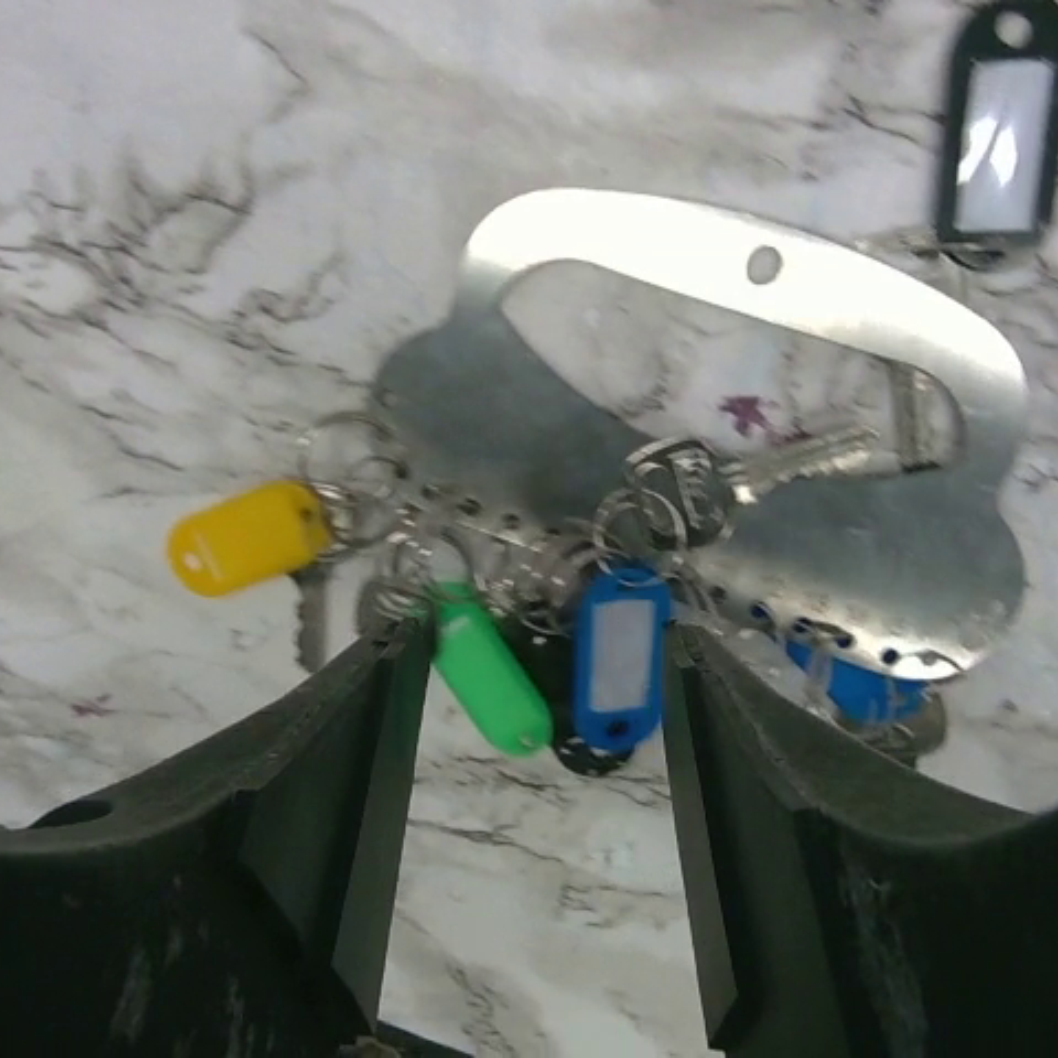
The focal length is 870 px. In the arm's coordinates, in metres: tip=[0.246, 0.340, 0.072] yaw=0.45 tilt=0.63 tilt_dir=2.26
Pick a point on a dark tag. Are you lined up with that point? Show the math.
Dark tag: at (1006, 111)
Going straight down, the gripper lands at: (587, 559)
Gap right in the picture ≈ 0.082 m
Gap up in the picture ≈ 0.091 m
Picture right, in the arm's axes = (cos(yaw), sin(yaw)) = (cos(0.45), sin(0.45)) = (0.900, 0.435)
Picture up, in the arm's axes = (-sin(yaw), cos(yaw)) = (-0.435, 0.900)
Move = gap right × picture right + gap up × picture up = 0.082 × (0.900, 0.435) + 0.091 × (-0.435, 0.900) = (0.034, 0.118) m
New position = tip + move = (0.246, 0.340) + (0.034, 0.118) = (0.280, 0.458) m
Distance to move = √(0.034² + 0.118²) = 0.123 m
Lined up (within 0.02 m)? 0.123 ≥ 0.02, so no
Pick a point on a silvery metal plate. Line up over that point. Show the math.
Silvery metal plate: at (895, 530)
Going straight down, the gripper lands at: (587, 559)
Gap right in the picture ≈ 0.068 m
Gap up in the picture ≈ 0.008 m
Picture right, in the arm's axes = (cos(yaw), sin(yaw)) = (cos(0.45), sin(0.45)) = (0.900, 0.435)
Picture up, in the arm's axes = (-sin(yaw), cos(yaw)) = (-0.435, 0.900)
Move = gap right × picture right + gap up × picture up = 0.068 × (0.900, 0.435) + 0.008 × (-0.435, 0.900) = (0.058, 0.037) m
New position = tip + move = (0.246, 0.340) + (0.058, 0.037) = (0.304, 0.377) m
Distance to move = √(0.058² + 0.037²) = 0.069 m
Already lined up (within 0.02 m)? 0.069 ≥ 0.02, so no
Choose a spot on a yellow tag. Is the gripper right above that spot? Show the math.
Yellow tag: at (250, 538)
Going straight down, the gripper lands at: (587, 559)
Gap right in the picture ≈ -0.081 m
Gap up in the picture ≈ 0.006 m
Picture right, in the arm's axes = (cos(yaw), sin(yaw)) = (cos(0.45), sin(0.45)) = (0.900, 0.435)
Picture up, in the arm's axes = (-sin(yaw), cos(yaw)) = (-0.435, 0.900)
Move = gap right × picture right + gap up × picture up = -0.081 × (0.900, 0.435) + 0.006 × (-0.435, 0.900) = (-0.076, -0.030) m
New position = tip + move = (0.246, 0.340) + (-0.076, -0.030) = (0.170, 0.310) m
Distance to move = √((-0.076)² + (-0.030)²) = 0.082 m
Lined up (within 0.02 m)? 0.082 ≥ 0.02, so no
